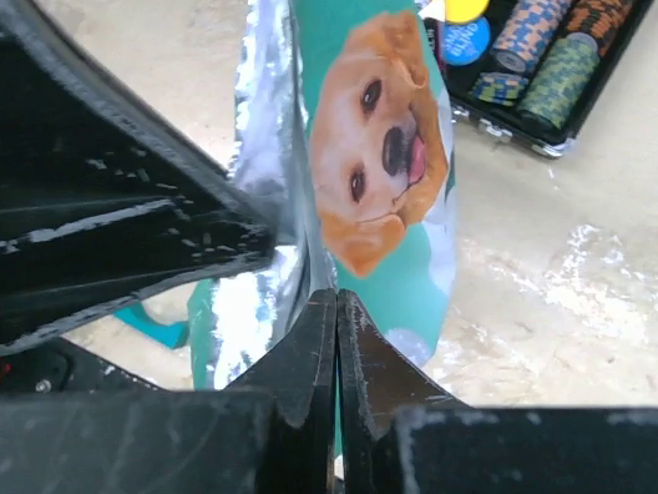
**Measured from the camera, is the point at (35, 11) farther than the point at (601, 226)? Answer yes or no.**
No.

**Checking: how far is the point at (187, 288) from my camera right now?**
Around 52.9 cm.

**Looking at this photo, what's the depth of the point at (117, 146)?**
Around 11.3 cm.

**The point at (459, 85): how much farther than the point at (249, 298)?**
Around 31.4 cm.

